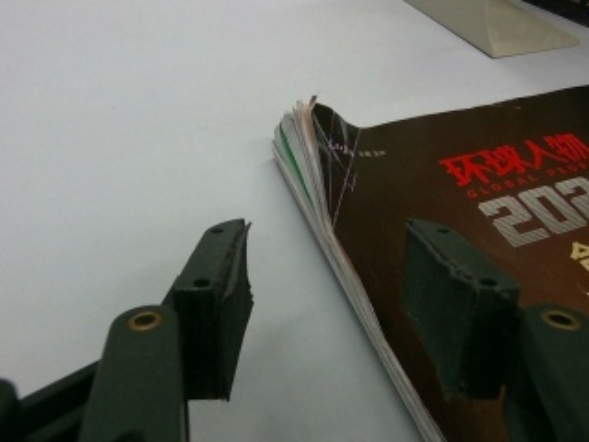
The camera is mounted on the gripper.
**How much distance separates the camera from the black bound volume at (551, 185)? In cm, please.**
Around 17.1 cm.

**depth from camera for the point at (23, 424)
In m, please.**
About 0.057 m.

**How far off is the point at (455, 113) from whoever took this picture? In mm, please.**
That's 205 mm.

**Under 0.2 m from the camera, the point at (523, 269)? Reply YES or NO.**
YES

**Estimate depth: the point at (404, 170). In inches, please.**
Approximately 6.8 in.

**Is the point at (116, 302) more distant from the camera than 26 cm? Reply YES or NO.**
NO

